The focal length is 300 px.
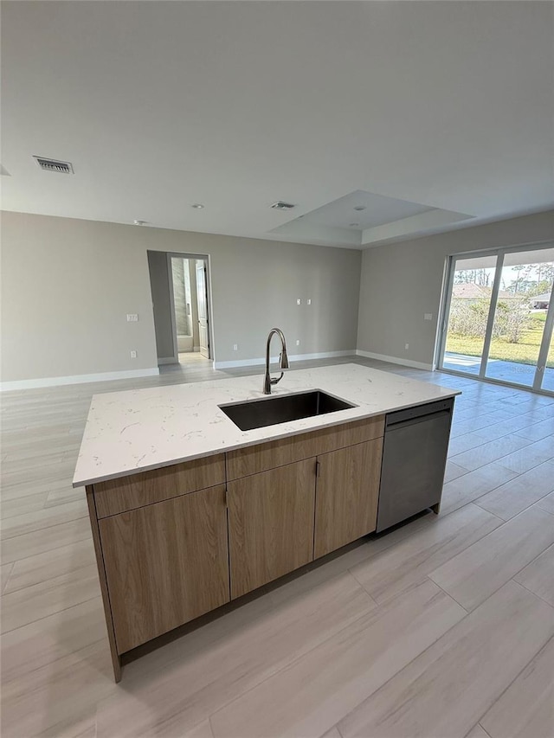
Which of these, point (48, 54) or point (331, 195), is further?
point (331, 195)

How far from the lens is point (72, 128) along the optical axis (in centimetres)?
221

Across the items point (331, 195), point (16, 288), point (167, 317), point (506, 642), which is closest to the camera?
point (506, 642)

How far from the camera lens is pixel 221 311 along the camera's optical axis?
6.04 m

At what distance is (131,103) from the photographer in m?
1.97

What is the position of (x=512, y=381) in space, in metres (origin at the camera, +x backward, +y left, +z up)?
(-5.04, -3.95, -0.20)

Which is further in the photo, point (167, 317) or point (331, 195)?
point (167, 317)

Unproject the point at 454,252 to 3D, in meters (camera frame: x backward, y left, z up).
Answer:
(-5.52, -3.25, 2.15)

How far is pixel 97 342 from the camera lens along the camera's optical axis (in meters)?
5.18

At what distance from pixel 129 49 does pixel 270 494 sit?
2.36m

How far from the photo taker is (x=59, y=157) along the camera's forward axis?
8.68ft

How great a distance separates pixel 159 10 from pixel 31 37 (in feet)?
2.30

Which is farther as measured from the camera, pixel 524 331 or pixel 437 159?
pixel 524 331

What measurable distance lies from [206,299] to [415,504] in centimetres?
550

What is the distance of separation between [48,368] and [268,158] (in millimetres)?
4688

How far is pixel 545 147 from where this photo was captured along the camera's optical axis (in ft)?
8.14

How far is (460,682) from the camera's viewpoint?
3.76 feet

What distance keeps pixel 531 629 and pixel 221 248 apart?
6.12 m

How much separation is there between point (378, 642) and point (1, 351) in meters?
5.90

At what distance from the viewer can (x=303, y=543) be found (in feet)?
4.96

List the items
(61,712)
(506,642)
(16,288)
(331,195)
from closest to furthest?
(61,712) < (506,642) < (331,195) < (16,288)

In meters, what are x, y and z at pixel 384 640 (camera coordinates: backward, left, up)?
(-1.29, -0.46, -1.17)

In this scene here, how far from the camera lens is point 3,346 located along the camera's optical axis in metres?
4.60
